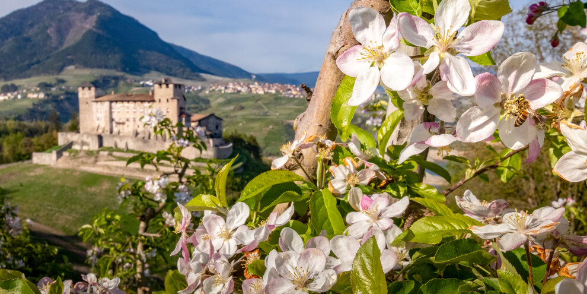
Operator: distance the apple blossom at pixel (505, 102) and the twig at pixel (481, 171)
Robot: ~3.6 cm
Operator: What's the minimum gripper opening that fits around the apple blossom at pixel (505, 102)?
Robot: ~5.1 cm
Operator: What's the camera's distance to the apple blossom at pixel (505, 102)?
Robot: ~21.5 cm
